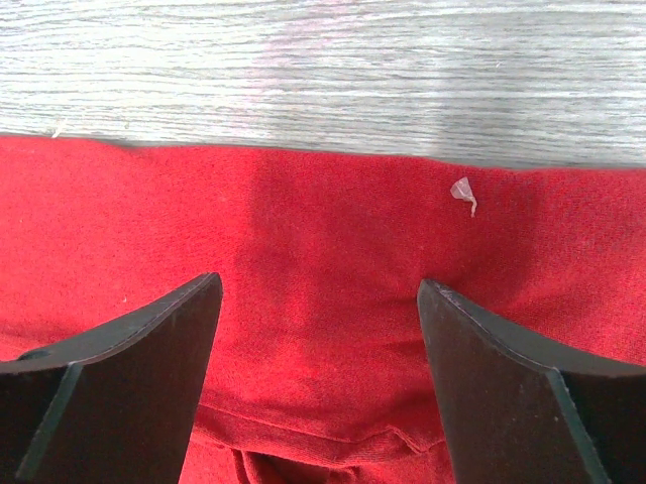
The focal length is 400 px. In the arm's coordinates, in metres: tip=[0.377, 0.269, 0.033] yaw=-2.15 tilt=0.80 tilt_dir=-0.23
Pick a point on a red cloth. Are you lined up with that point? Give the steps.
Red cloth: pixel (321, 242)
Going straight down, the gripper lands at: (322, 285)
Error right in the image ≈ -0.002 m
Error up in the image ≈ 0.017 m
Image right, in the arm's axes = (cos(yaw), sin(yaw)) = (cos(-2.15), sin(-2.15)) = (-0.547, -0.837)
Image up, in the arm's axes = (-sin(yaw), cos(yaw)) = (0.837, -0.547)
Move = error right × image right + error up × image up = -0.002 × (-0.547, -0.837) + 0.017 × (0.837, -0.547) = (0.015, -0.008) m
Goal = tip + move = (0.377, 0.269) + (0.015, -0.008) = (0.392, 0.261) m
Distance to move = √(0.015² + (-0.008)²) = 0.017 m
Lined up (within 0.02 m)? 0.017 < 0.02, so yes
